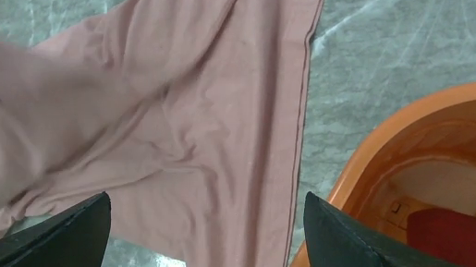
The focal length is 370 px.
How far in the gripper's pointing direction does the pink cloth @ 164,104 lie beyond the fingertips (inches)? Something like 9.1 in.
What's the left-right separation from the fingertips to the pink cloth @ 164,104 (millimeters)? For the pink cloth @ 164,104: 57 mm left.
